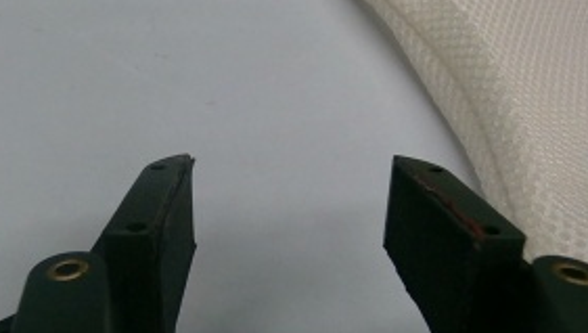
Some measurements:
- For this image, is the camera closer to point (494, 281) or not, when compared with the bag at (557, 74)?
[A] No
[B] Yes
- [B]
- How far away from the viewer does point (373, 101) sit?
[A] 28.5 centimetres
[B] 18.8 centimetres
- [B]
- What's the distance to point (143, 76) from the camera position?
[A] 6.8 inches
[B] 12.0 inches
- [A]
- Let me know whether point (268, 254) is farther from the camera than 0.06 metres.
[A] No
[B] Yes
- [B]
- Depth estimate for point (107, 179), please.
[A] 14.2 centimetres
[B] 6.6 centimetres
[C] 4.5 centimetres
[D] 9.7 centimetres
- [A]
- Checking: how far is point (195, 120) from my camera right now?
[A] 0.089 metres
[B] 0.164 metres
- [B]
